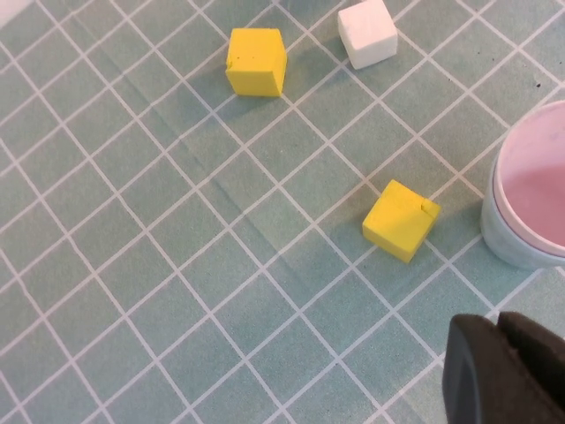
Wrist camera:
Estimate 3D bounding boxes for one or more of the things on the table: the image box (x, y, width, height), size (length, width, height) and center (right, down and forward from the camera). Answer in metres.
- yellow cube: [226, 28, 61, 68], [0.038, 0.036, 0.037], [-0.017, -0.107, 0.398] m

